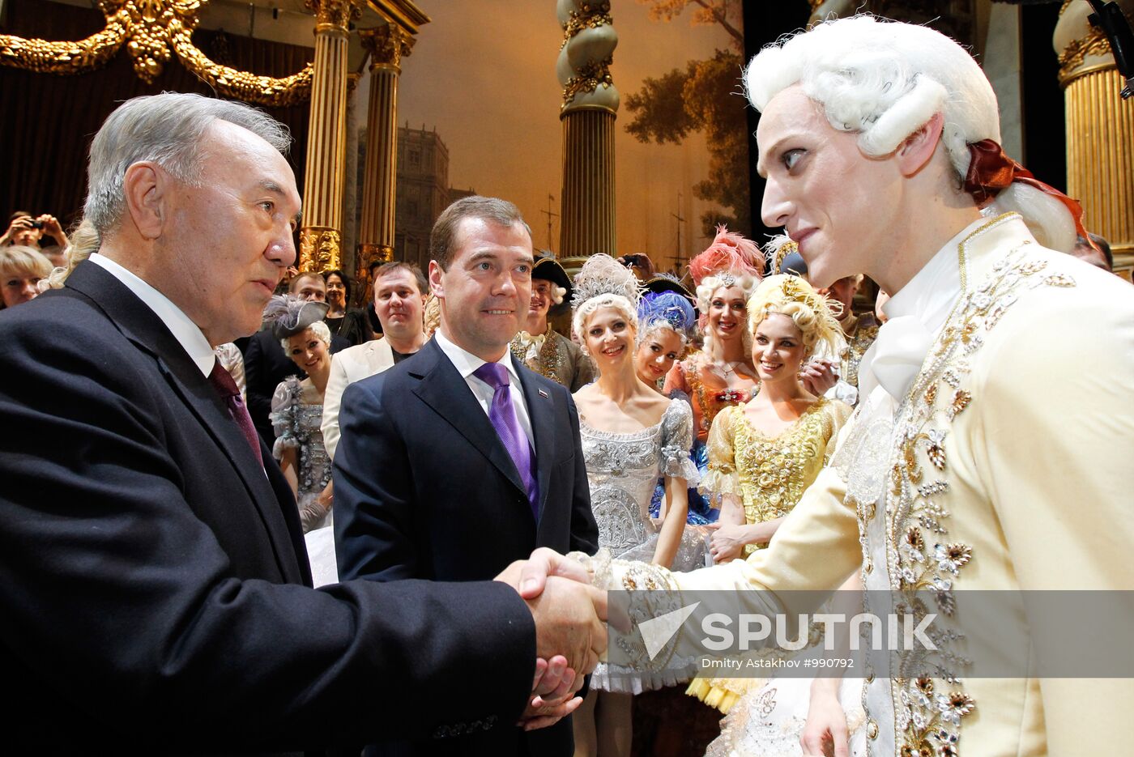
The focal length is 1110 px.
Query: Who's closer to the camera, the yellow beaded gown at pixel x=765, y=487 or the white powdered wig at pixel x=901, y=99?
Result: The white powdered wig
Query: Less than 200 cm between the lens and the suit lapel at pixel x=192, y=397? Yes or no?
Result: Yes
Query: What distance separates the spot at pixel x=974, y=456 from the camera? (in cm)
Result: 94.7 cm
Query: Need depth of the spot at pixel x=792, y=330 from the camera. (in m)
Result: 2.307 m
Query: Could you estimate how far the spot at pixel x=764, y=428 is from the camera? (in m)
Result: 2.320 m
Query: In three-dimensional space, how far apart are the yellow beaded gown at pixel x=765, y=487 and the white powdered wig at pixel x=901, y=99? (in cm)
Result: 129.5 cm
